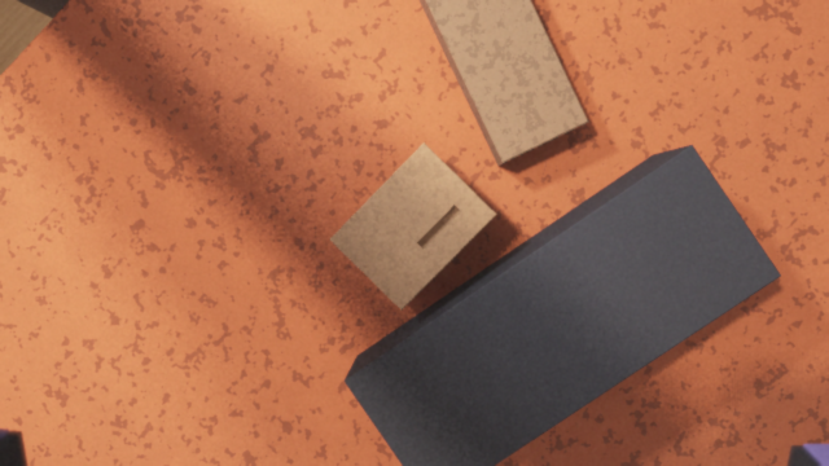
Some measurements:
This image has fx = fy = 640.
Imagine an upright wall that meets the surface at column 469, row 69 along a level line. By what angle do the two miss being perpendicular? 1 degree
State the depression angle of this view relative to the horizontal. 87 degrees
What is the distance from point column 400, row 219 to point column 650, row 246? 0.128m
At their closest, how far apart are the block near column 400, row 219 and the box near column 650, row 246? 0.013m
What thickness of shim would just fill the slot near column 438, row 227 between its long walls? 0.005m
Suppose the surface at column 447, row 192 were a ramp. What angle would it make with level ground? 0 degrees
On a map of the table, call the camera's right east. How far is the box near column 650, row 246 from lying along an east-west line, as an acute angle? 35 degrees
